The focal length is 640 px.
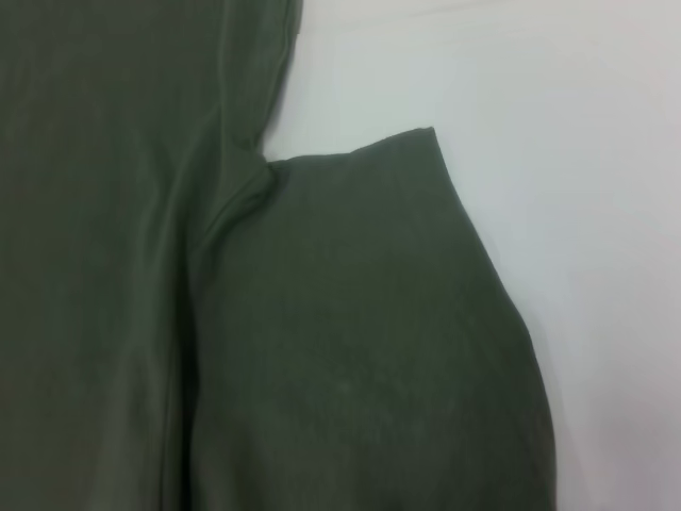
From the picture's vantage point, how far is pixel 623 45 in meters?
0.284

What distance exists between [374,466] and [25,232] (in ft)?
0.607

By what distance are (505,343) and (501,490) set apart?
0.165ft

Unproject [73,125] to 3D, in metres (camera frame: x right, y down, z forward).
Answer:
(-0.131, -0.063, 0.312)

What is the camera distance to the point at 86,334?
0.260 metres

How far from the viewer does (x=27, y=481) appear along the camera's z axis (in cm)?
23.9

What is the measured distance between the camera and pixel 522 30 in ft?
0.972

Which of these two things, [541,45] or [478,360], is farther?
[541,45]

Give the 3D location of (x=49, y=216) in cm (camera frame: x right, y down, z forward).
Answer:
(-13.2, -1.8, 28.9)

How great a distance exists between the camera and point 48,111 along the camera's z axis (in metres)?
0.319

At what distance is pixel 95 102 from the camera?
317 mm

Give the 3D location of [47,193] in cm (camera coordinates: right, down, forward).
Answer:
(-13.6, -2.9, 29.6)

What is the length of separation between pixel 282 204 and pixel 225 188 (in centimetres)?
2.6

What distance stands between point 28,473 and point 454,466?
6.13 inches

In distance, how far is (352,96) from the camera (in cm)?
29.7

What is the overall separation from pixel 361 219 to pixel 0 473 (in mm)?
167

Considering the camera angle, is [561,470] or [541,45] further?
[541,45]

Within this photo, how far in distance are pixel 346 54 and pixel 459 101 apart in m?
0.061

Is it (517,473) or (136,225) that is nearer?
(517,473)

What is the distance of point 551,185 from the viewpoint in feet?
0.855

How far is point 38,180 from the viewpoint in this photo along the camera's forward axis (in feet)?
0.984
